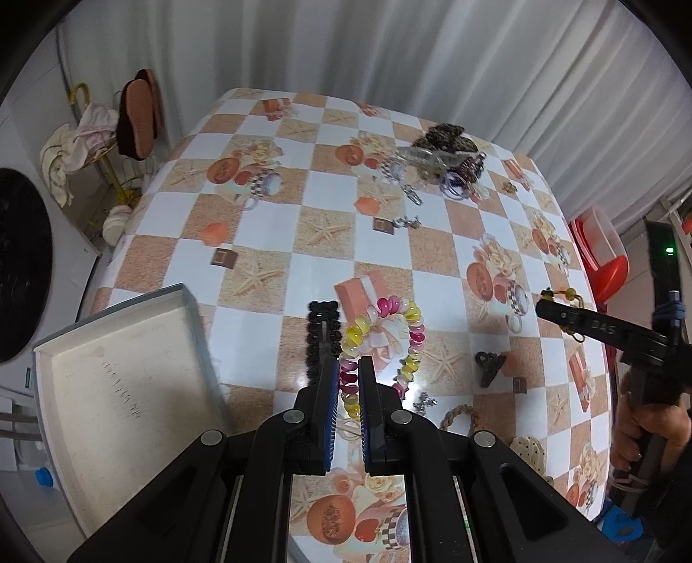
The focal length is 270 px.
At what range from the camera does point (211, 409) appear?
0.586 ft

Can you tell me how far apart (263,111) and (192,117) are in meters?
0.416

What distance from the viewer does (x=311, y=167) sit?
31.6cm

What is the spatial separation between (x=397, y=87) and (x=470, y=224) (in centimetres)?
47.4

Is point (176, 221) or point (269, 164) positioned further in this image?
point (269, 164)

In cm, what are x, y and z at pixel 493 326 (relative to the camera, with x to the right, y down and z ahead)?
(16.6, 3.5, 27.4)

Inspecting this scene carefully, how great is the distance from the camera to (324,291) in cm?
24.8

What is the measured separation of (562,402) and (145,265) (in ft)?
1.732

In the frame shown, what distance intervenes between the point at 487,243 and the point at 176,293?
0.368 meters

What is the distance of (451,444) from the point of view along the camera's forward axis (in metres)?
0.069

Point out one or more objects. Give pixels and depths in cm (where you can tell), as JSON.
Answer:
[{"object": "open white box", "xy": [121, 399]}, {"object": "black beaded clip", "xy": [317, 341], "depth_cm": 22.6}, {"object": "woven ring", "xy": [458, 415]}]

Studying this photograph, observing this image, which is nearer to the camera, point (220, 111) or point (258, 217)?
point (258, 217)

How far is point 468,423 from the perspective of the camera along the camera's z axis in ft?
0.726

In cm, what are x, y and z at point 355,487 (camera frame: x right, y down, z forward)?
(0.6, 16.0, 18.1)

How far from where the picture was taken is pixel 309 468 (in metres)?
0.066

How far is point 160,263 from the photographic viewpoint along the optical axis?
0.716 feet

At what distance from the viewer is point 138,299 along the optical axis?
16.8 centimetres

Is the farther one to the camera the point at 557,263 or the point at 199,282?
the point at 557,263
